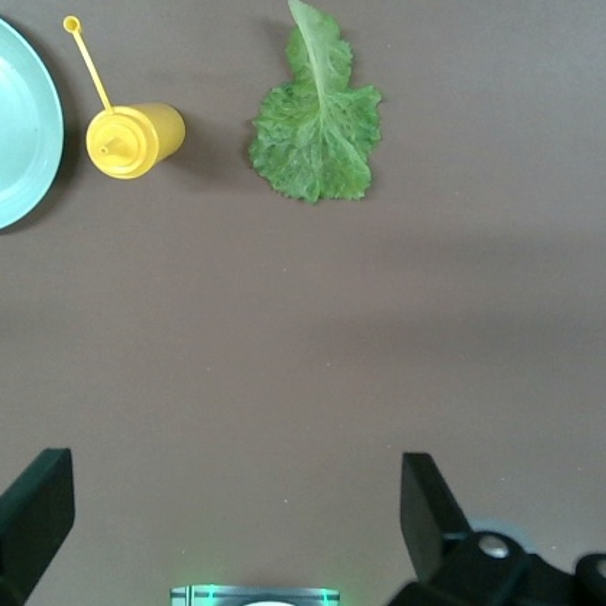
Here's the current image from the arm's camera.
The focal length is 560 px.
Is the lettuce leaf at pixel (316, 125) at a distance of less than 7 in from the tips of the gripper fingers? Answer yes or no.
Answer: No.
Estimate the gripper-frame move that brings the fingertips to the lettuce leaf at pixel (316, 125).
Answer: Right 1.8 in / up 5.5 in / forward 13.2 in.
